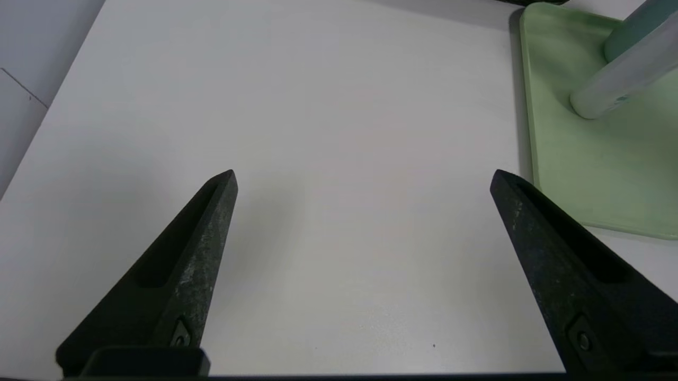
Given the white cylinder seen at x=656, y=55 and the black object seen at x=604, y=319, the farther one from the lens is the white cylinder.
